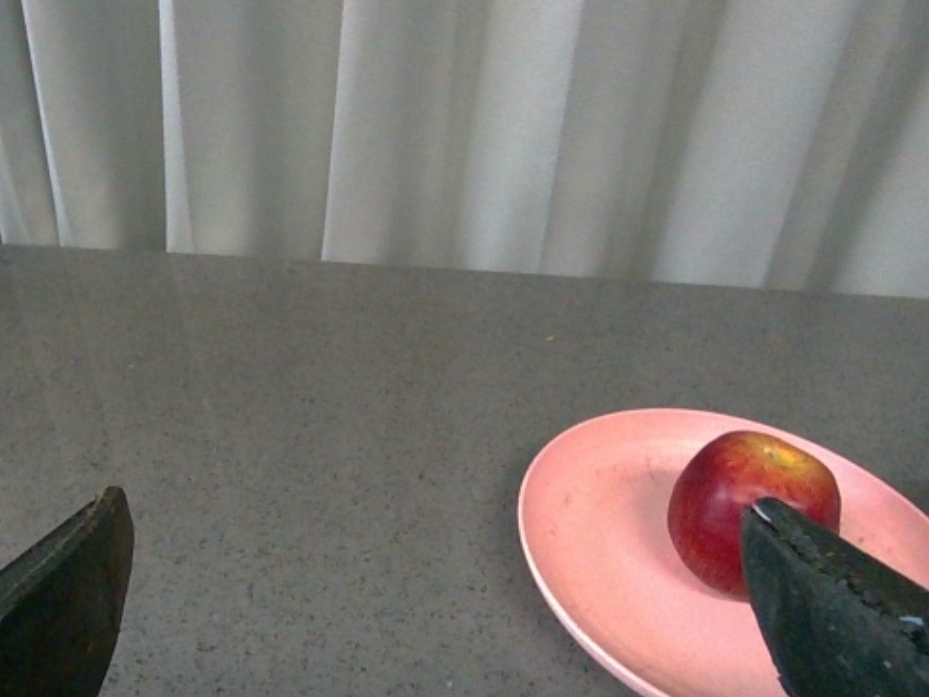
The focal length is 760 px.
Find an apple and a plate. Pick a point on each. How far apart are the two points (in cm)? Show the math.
Apple: pixel (743, 468), depth ≈ 36.6 cm
Plate: pixel (679, 642), depth ≈ 36.5 cm
Gap in the image plane ≈ 9.0 cm
Depth gap = 36.6 − 36.5 = 0.1 cm
Straight-line distance = √(gap in the image plane² + depth gap²) = √(9.0² + 0.1²) = 9.0 cm
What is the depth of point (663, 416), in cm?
48.7
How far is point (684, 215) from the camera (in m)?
0.680
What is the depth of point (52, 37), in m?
0.629
